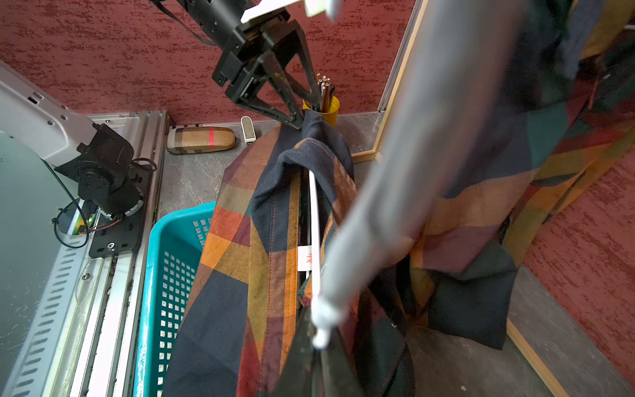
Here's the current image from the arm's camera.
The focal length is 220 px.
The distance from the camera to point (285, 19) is 24.8cm.
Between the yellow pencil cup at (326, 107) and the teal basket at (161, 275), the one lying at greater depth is the yellow pencil cup.
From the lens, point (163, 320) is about 26.4cm away.
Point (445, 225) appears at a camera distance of 24.6cm.
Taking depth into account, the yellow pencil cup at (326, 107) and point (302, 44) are 26.4cm apart.
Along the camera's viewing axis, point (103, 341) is 31.6cm out.
